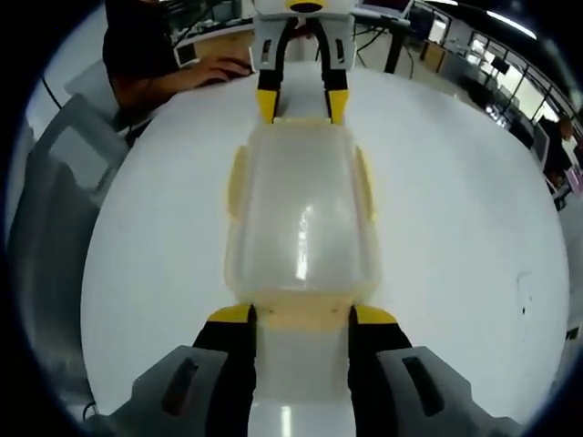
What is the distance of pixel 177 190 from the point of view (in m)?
0.165

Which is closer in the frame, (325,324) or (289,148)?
(325,324)

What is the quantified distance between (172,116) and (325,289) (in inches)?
13.08

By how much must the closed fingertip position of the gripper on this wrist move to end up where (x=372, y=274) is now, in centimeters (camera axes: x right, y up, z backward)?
(4.1, 1.7, -0.1)

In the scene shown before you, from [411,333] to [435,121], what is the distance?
312mm

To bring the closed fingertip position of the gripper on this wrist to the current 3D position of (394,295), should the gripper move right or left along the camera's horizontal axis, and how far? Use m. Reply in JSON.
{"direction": "right", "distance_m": 0.060}

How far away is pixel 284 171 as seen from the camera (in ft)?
0.537

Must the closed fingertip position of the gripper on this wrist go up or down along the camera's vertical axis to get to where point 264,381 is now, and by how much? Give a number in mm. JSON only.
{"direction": "down", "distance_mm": 58}

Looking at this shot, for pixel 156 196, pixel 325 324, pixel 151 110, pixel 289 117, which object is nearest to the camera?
pixel 325 324

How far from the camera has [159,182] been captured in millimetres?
170

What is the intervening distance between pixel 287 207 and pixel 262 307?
2.98 inches

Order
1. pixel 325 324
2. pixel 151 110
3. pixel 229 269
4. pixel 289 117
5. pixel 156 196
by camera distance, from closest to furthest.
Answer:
pixel 325 324
pixel 229 269
pixel 156 196
pixel 289 117
pixel 151 110

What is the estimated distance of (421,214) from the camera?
0.155 meters

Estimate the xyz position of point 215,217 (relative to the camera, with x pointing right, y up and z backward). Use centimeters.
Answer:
(-7.1, 0.3, -15.2)

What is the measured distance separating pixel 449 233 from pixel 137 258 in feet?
0.995

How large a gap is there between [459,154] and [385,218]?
19.4 cm

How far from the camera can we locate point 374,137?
0.196 m

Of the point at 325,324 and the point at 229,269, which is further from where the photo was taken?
the point at 229,269

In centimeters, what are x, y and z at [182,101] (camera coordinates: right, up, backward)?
(-21.2, 21.7, -25.2)

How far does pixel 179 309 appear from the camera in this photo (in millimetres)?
118

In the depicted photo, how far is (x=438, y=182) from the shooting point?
0.564 feet

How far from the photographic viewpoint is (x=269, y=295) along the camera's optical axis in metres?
0.116

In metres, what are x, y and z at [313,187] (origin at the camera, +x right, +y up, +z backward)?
(0.011, 0.028, -0.156)

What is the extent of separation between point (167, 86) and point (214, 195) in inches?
14.18

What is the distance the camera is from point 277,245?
133mm

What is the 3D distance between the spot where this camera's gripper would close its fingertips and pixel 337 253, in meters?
0.036
